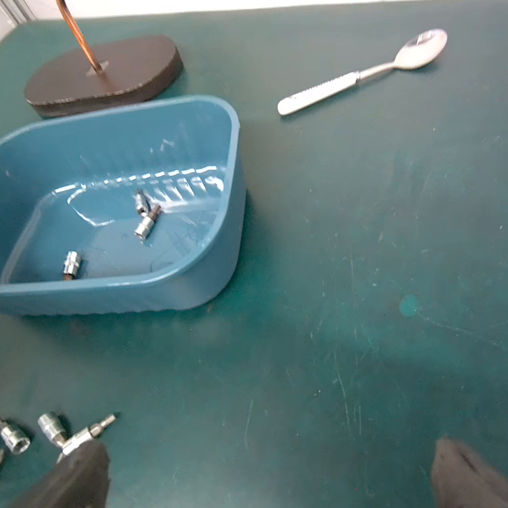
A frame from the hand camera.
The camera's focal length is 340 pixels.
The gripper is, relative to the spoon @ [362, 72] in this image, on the left.
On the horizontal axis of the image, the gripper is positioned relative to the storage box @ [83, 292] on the right.
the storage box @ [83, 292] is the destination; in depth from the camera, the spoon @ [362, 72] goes closer
